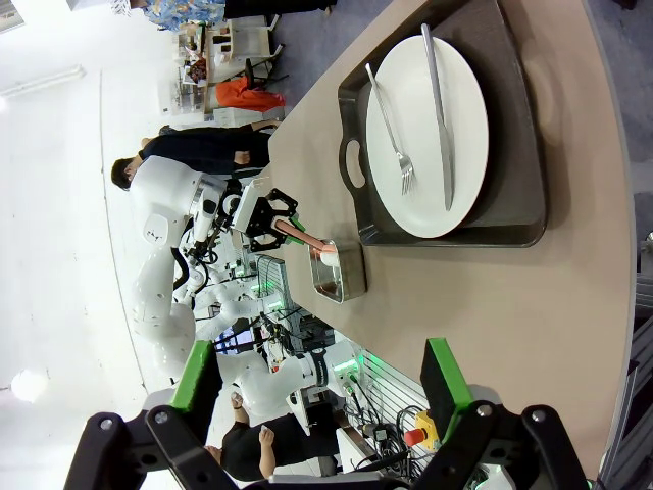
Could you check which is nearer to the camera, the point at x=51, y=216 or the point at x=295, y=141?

the point at x=295, y=141

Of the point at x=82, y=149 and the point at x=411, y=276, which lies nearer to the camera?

the point at x=411, y=276

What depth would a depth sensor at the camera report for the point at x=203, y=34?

3.551 metres

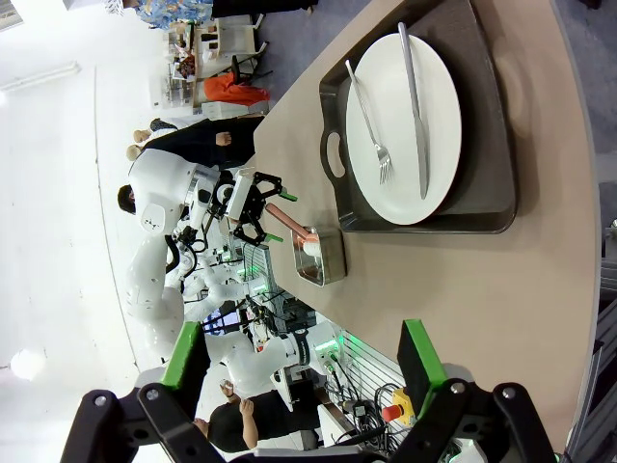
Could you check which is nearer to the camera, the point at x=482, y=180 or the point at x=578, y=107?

the point at x=578, y=107

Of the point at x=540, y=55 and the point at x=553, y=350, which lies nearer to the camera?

the point at x=540, y=55

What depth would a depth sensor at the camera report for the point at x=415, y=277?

0.502 metres

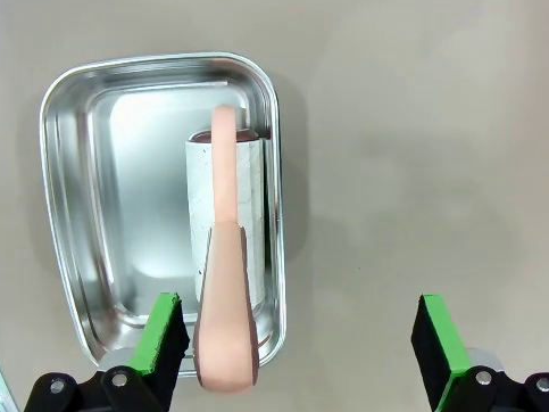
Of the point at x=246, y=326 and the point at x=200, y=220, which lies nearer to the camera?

the point at x=246, y=326

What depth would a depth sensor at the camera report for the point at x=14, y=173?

0.247 metres

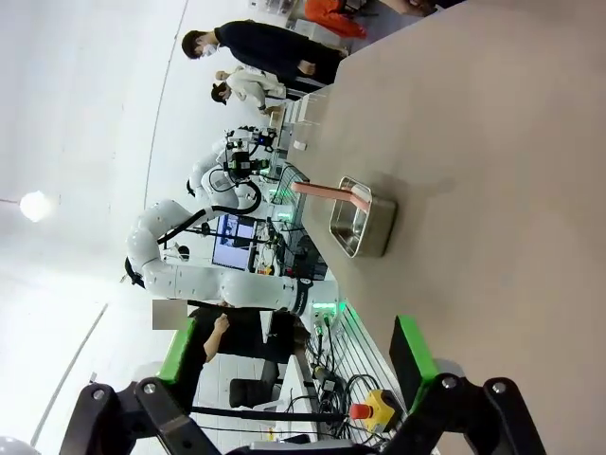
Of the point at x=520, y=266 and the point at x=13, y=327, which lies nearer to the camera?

the point at x=520, y=266

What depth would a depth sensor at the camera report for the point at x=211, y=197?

1.216 metres

